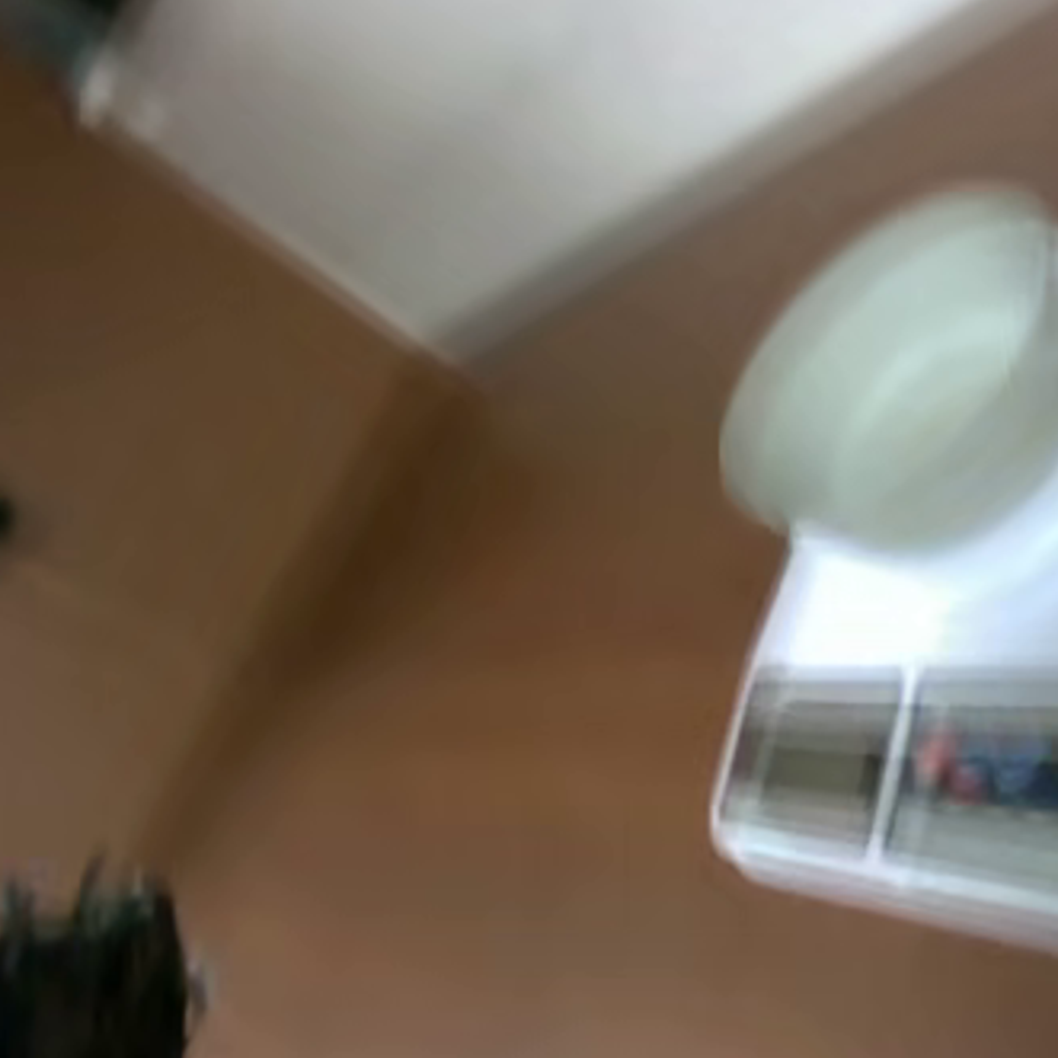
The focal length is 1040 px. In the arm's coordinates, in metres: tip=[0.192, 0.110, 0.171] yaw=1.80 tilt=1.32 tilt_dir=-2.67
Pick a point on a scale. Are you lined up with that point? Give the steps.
Scale: pixel (960, 784)
Spot straight below the gripper: right of the picture
Gap right in the picture ≈ -0.053 m
Gap up in the picture ≈ 0.120 m
Picture right, in the arm's axes = (cos(yaw), sin(yaw)) = (cos(1.80), sin(1.80)) = (-0.227, 0.974)
Picture up, in the arm's axes = (-sin(yaw), cos(yaw)) = (-0.974, -0.227)
Move = gap right · picture right + gap up · picture up = -0.053 · (-0.227, 0.974) + 0.120 · (-0.974, -0.227) = (-0.105, -0.079) m
Goal = tip + move = (0.192, 0.110) + (-0.105, -0.079) = (0.087, 0.031) m
Length of the move = √((-0.105)² + (-0.079)²) = 0.131 m
Lined up (within 0.02 m)? 0.131 ≥ 0.02, so no
